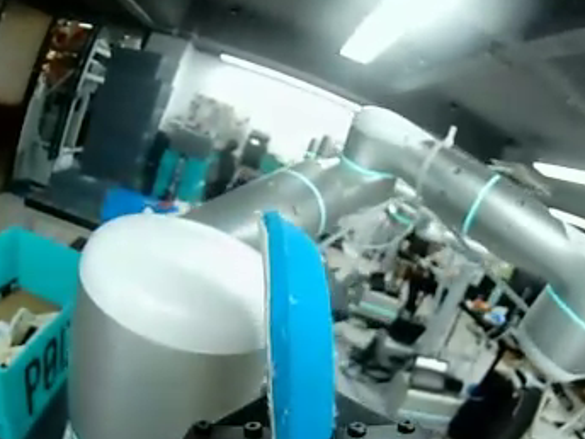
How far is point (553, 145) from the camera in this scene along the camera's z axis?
3.69 m

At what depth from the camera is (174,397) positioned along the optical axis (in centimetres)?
11.3

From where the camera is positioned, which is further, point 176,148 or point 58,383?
point 176,148

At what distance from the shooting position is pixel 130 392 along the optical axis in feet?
0.36

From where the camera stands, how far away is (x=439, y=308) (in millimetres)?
2038

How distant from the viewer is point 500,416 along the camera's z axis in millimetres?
1628

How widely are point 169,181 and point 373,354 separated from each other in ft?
5.67

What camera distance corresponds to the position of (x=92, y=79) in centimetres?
315.6

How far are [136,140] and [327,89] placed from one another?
3.42 metres

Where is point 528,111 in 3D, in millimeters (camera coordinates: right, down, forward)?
(2643, -1322, 3341)

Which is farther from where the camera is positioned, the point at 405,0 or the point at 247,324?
the point at 405,0

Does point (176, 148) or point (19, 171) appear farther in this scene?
point (19, 171)

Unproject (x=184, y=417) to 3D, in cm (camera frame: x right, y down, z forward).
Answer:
(-4.2, 7.3, 11.6)

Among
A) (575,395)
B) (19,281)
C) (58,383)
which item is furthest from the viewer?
(575,395)

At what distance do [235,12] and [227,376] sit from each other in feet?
16.42

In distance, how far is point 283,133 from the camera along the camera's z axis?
4.71m

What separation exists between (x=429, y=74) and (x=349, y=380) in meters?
3.13

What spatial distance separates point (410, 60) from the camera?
3615 millimetres

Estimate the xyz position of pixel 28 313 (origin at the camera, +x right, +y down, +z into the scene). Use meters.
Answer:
(-0.481, 0.152, 0.504)

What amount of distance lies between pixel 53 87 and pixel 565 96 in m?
5.14

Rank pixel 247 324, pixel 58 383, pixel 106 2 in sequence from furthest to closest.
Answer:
1. pixel 106 2
2. pixel 58 383
3. pixel 247 324

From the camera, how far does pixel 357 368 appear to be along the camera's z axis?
2297 millimetres

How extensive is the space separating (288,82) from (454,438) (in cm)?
437.3
